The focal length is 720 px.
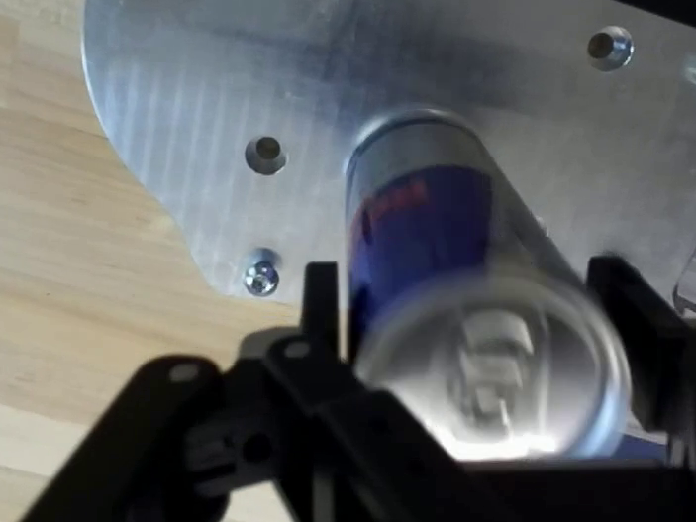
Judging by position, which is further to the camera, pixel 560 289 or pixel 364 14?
pixel 364 14

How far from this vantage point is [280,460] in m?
0.12

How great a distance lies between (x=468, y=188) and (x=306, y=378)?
0.259 ft

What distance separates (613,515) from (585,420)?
0.144 ft

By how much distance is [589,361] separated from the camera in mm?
131

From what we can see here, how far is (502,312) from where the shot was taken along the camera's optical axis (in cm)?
13.1

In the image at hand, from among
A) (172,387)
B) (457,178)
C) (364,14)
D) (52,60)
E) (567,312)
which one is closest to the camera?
(172,387)

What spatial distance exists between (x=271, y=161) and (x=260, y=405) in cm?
15.6

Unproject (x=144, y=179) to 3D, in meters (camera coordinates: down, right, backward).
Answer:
(-0.029, -0.074, -0.258)

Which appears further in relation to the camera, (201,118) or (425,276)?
(201,118)

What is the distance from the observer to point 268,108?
248 mm

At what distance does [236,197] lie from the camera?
262 millimetres

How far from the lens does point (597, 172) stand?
0.26 meters

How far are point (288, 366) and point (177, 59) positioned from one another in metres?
0.16

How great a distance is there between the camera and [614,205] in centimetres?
26.6

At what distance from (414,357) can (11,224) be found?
214 mm

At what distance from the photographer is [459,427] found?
133mm

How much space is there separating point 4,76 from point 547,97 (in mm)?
196

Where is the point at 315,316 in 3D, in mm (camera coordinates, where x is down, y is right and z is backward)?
(11, -6, -141)

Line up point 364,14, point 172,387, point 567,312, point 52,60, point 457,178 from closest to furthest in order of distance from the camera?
point 172,387 → point 567,312 → point 457,178 → point 364,14 → point 52,60

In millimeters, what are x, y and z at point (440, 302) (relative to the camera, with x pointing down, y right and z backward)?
(7, 17, -132)

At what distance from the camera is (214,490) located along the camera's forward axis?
0.12 meters

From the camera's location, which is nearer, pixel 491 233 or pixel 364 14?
pixel 491 233
